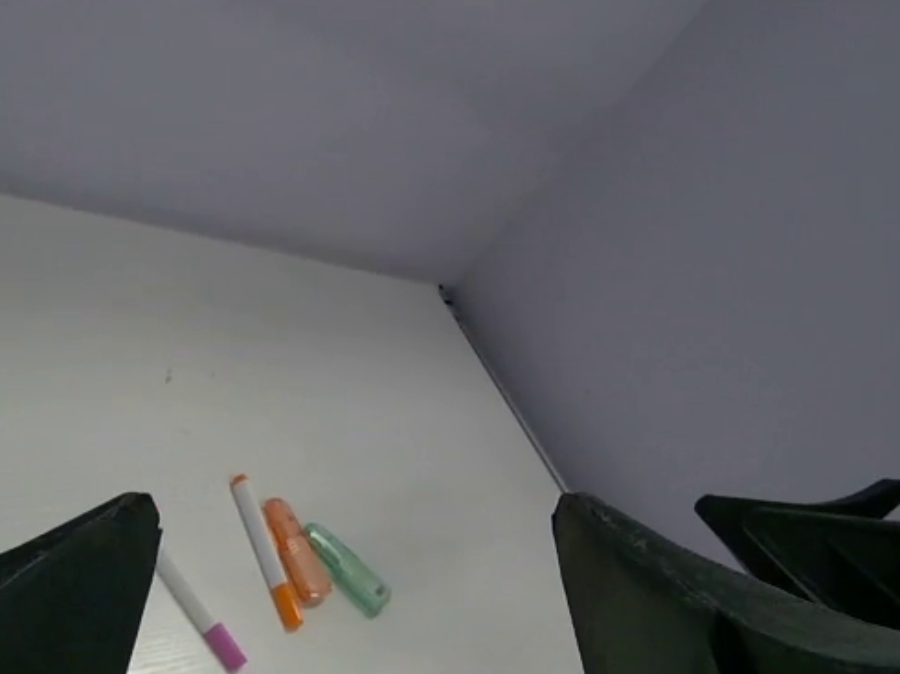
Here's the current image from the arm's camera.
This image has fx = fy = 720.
So how far away from us is the peach-ended pen at pixel (243, 494) in this picture? Tell me briefly. I'd say 53.7 cm.
So how far away from us is the magenta-ended pen at pixel (223, 645) in this picture? Tell me briefly. I'd say 44.7 cm.
How far do the fingertips need to slide left or right to match up with the peach-ended pen at pixel (243, 494)? Tell me briefly. Close to 9.7 cm left.
Give the lateral move that would center the gripper on the magenta-ended pen at pixel (223, 645). Tell me briefly. About 9.3 cm left, I think.
